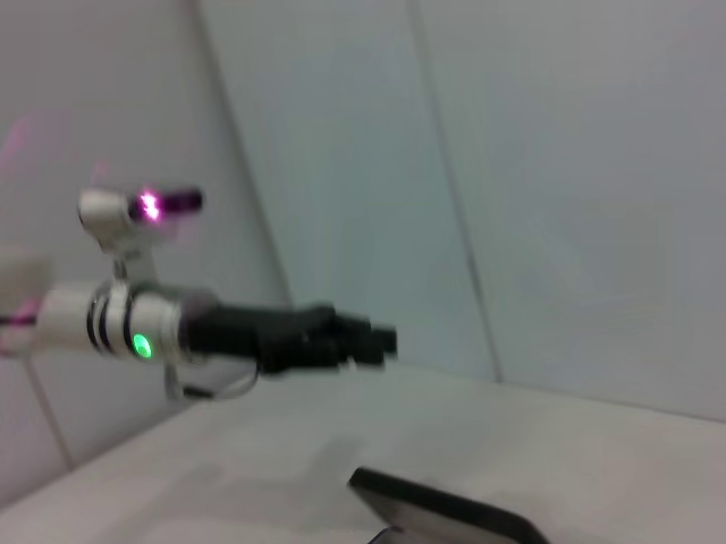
[request] Can you tell how far the spot at pixel (448,324) is from the camera, in mm?
[reply] 813 millimeters.
[request] Would you say the spot at pixel (307,173) or the spot at pixel (224,246) is farther from the camera?
[reply] The spot at pixel (224,246).
[request] How far is the spot at pixel (204,98) away from the spot at pixel (512,74), in mm?
[reply] 526 millimeters.
